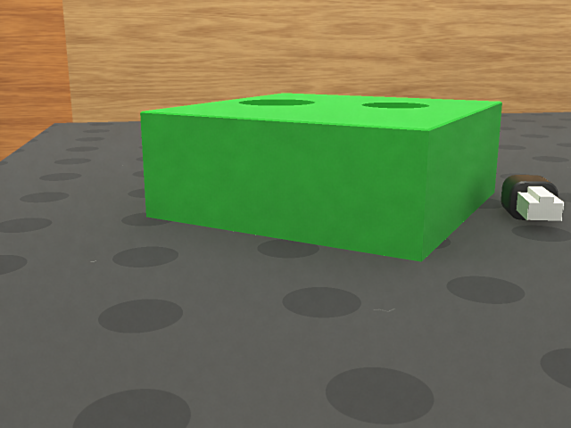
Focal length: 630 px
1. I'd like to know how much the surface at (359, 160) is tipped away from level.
90°
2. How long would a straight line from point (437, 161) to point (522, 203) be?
2.1 in
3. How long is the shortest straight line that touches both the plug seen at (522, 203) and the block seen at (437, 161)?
0.3 in
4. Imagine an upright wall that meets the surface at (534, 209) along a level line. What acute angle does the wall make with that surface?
0°
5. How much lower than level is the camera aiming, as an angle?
15°
